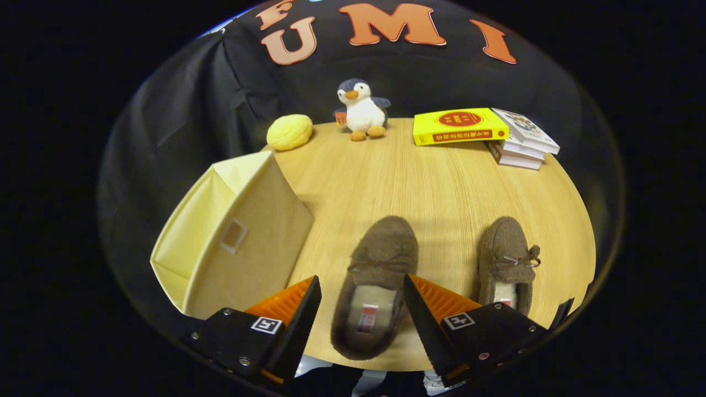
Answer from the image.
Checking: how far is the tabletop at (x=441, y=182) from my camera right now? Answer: 0.348m
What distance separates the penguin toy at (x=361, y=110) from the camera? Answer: 0.458m
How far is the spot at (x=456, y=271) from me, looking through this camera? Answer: 0.231m
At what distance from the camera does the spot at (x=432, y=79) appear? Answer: 0.454m
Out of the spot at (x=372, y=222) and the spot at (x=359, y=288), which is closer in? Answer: the spot at (x=359, y=288)
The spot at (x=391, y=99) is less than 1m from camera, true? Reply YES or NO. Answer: YES
